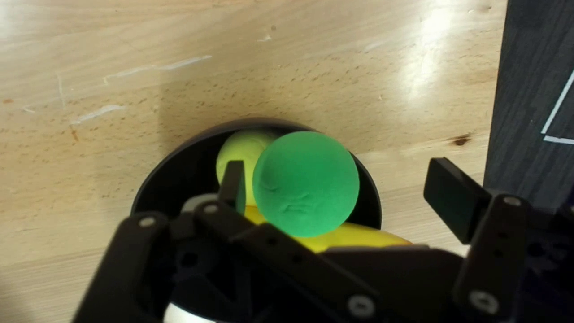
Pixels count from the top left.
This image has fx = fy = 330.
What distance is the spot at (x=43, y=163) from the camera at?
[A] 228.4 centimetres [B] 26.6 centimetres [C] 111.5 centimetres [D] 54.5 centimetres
[B] 26.6 centimetres
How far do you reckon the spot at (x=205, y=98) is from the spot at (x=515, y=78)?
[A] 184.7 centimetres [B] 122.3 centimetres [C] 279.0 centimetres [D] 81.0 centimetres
[B] 122.3 centimetres
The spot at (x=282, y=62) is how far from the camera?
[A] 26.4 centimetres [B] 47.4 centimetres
[A] 26.4 centimetres
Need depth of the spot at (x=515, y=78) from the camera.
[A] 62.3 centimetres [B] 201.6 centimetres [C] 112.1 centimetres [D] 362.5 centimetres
[C] 112.1 centimetres
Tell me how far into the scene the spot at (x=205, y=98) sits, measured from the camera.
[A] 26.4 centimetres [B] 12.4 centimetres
[A] 26.4 centimetres
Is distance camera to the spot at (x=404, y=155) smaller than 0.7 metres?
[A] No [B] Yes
[B] Yes
